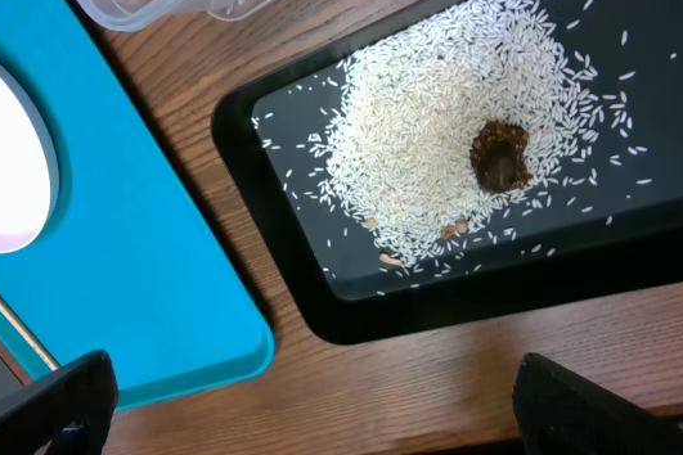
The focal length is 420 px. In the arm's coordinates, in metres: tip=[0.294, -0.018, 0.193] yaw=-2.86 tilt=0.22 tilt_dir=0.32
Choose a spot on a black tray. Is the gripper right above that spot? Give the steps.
Black tray: at (655, 249)
Spot straight below the gripper: (382, 149)
Gap right in the picture ~ 0.169 m
Gap up in the picture ~ -0.049 m
Picture right, in the arm's axes = (cos(yaw), sin(yaw)) = (cos(-2.86), sin(-2.86)) = (-0.961, -0.278)
Picture up, in the arm's axes = (-sin(yaw), cos(yaw)) = (0.278, -0.961)
Move = gap right * picture right + gap up * picture up = 0.169 * (-0.961, -0.278) + (-0.049) * (0.278, -0.961) = (-0.176, 0.000) m
New position = tip + move = (0.294, -0.018) + (-0.176, 0.000) = (0.118, -0.018) m
Length of the move = sqrt((-0.176)**2 + 0.000**2) = 0.176 m
Lined up (within 0.02 m)? 0.176 >= 0.02, so no
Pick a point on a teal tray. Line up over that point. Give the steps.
Teal tray: at (124, 285)
Spot straight below the gripper: (382, 149)
Gap right in the picture ~ -0.223 m
Gap up in the picture ~ -0.142 m
Picture right, in the arm's axes = (cos(yaw), sin(yaw)) = (cos(-2.86), sin(-2.86)) = (-0.961, -0.278)
Picture up, in the arm's axes = (-sin(yaw), cos(yaw)) = (0.278, -0.961)
Move = gap right * picture right + gap up * picture up = -0.223 * (-0.961, -0.278) + (-0.142) * (0.278, -0.961) = (0.175, 0.198) m
New position = tip + move = (0.294, -0.018) + (0.175, 0.198) = (0.469, 0.180) m
Length of the move = sqrt(0.175**2 + 0.198**2) = 0.264 m
Lined up to begin with (within 0.02 m)? 0.264 >= 0.02, so no
